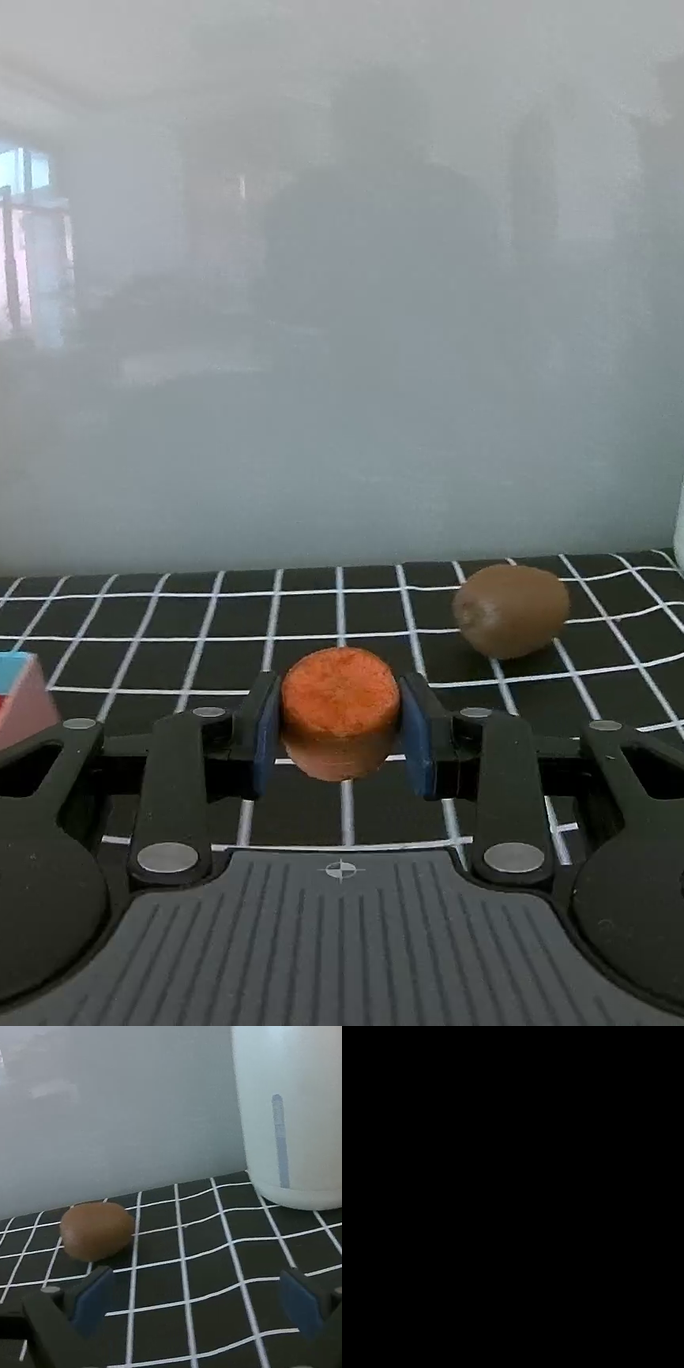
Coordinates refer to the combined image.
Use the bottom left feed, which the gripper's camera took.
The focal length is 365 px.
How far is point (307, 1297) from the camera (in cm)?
10.0
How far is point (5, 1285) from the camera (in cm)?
27.6
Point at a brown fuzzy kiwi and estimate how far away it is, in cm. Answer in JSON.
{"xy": [96, 1232], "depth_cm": 27.2}
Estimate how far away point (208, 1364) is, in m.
0.19
